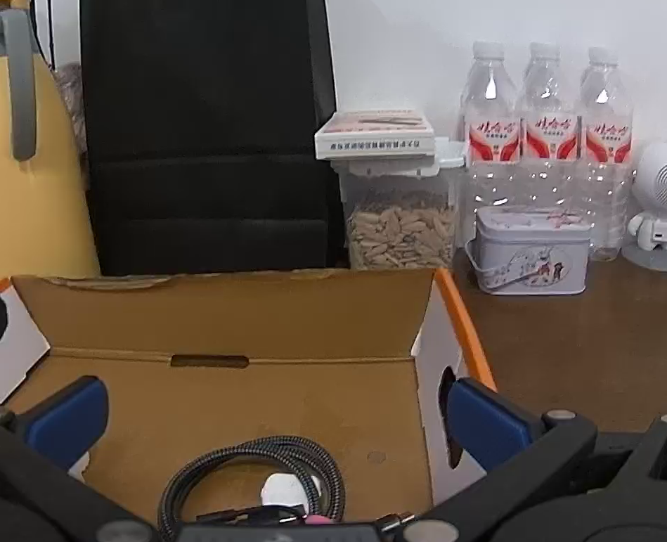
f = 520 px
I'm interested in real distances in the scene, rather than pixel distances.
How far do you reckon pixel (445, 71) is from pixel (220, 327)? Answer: roughly 37 cm
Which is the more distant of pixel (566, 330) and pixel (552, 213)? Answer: pixel (552, 213)
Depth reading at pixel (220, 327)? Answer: roughly 36 cm
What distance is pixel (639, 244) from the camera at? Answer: roughly 52 cm
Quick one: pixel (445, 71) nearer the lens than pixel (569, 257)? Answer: no
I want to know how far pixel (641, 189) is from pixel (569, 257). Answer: roughly 15 cm
